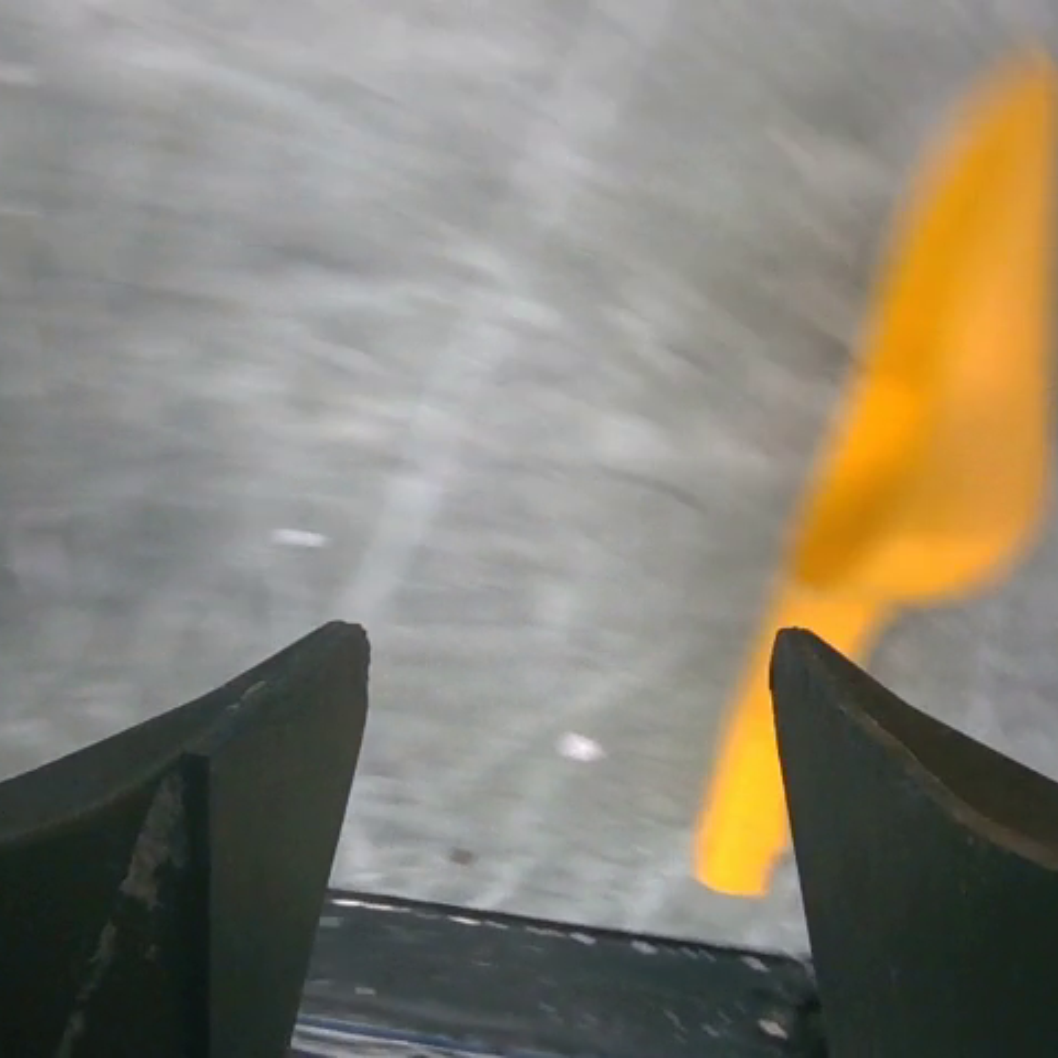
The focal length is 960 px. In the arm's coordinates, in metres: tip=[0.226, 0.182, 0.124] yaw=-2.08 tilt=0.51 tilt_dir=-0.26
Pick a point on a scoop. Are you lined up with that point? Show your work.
Scoop: pixel (918, 519)
Where the gripper would land: (642, 433)
Offset right in the image ≈ 0.064 m
Offset up in the image ≈ 0.000 m
Image right, in the arm's axes = (cos(yaw), sin(yaw)) = (cos(-2.08), sin(-2.08)) = (-0.487, -0.873)
Image up, in the arm's axes = (-sin(yaw), cos(yaw)) = (0.873, -0.487)
Move = offset right × image right + offset up × image up = 0.064 × (-0.487, -0.873) + 0.000 × (0.873, -0.487) = (-0.031, -0.056) m
Goal = tip + move = (0.226, 0.182) + (-0.031, -0.056) = (0.195, 0.126) m
Length of the move = √((-0.031)² + (-0.056)²) = 0.064 m
Lined up (within 0.02 m)? 0.064 ≥ 0.02, so no
